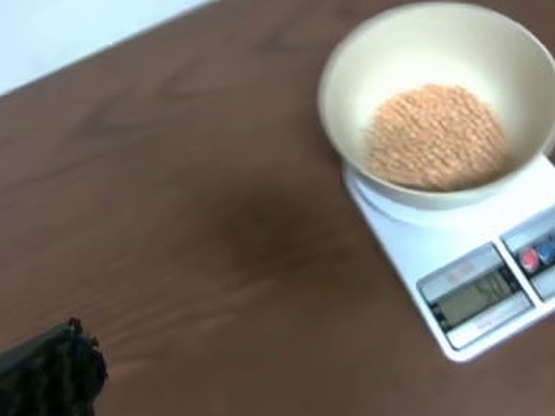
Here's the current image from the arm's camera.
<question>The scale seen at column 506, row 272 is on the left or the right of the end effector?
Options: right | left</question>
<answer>right</answer>
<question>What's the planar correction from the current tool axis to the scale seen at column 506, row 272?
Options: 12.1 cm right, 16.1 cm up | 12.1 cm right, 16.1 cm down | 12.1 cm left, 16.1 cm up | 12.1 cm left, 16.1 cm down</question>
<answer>12.1 cm right, 16.1 cm down</answer>
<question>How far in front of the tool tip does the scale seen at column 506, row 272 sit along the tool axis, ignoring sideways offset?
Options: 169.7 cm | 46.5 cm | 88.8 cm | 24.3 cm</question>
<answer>24.3 cm</answer>
